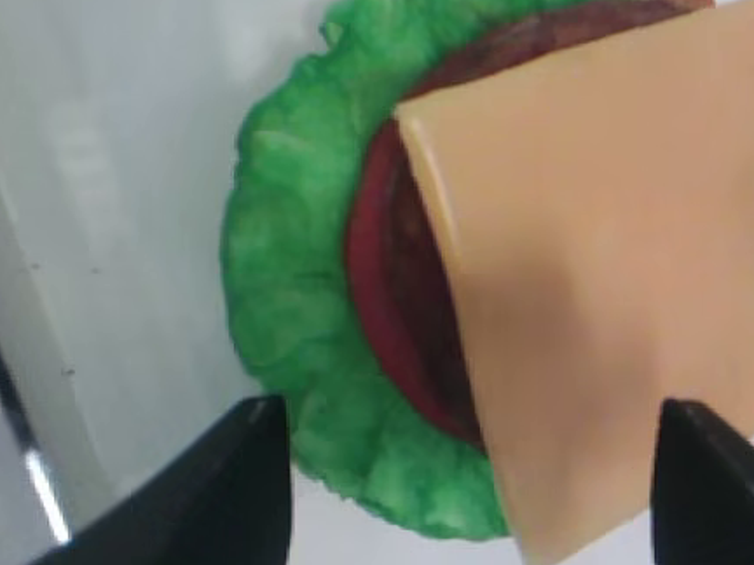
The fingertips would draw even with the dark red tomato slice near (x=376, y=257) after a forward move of 36 millimeters.
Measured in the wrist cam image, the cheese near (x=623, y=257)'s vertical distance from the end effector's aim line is 11 millimeters up.
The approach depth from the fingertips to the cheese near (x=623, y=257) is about 37 millimeters.
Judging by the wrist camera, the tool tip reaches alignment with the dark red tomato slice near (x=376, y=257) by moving up.
